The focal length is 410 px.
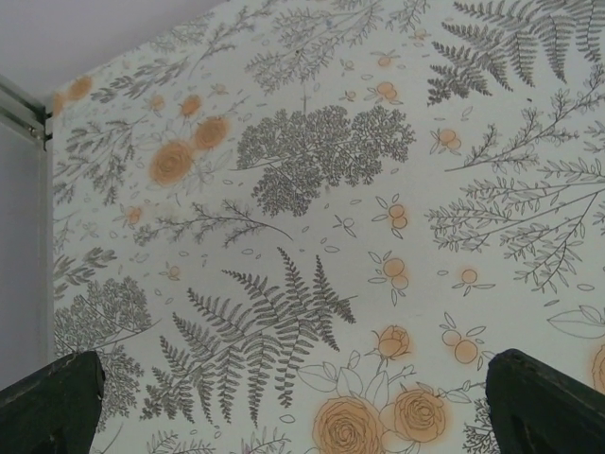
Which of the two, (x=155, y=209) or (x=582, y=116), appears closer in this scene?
(x=582, y=116)

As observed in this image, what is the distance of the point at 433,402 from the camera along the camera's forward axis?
0.22 meters

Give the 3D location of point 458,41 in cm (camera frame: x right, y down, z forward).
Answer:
(11.1, -13.3, 29.5)

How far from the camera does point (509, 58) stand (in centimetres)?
27.9

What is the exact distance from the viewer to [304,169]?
0.29 m

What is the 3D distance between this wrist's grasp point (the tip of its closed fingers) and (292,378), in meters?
0.16

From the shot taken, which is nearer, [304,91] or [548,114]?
[548,114]

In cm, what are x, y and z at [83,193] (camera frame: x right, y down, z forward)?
(-19.2, -2.9, 34.8)

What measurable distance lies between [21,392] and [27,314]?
0.35 meters

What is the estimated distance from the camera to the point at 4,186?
1.241 feet

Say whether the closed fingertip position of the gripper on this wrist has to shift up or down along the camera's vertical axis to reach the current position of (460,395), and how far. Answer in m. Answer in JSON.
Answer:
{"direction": "down", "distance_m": 0.056}

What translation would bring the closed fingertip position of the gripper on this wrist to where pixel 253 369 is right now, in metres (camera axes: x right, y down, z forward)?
(-0.029, 0.055, 0.161)

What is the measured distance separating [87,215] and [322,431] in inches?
10.04

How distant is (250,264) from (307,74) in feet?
0.52

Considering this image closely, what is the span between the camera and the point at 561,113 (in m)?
0.26

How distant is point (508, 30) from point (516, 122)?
74mm

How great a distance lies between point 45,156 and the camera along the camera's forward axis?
41.0 cm

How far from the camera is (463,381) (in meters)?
0.22

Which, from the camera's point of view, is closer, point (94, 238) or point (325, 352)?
point (325, 352)

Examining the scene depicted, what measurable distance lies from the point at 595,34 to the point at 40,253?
18.73 inches

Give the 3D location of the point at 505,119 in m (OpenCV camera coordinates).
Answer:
(0.129, -0.069, 0.265)

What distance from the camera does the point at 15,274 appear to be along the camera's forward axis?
35.7 centimetres

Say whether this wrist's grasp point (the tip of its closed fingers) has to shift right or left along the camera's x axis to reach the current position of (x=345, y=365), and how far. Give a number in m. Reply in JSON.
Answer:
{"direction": "right", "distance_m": 0.027}

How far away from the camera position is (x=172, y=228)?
0.31 m

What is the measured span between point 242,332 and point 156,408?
7.6 cm

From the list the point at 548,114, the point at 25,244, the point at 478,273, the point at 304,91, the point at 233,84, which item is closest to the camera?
the point at 478,273

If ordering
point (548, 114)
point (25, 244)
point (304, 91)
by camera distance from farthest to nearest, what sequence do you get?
point (25, 244)
point (304, 91)
point (548, 114)
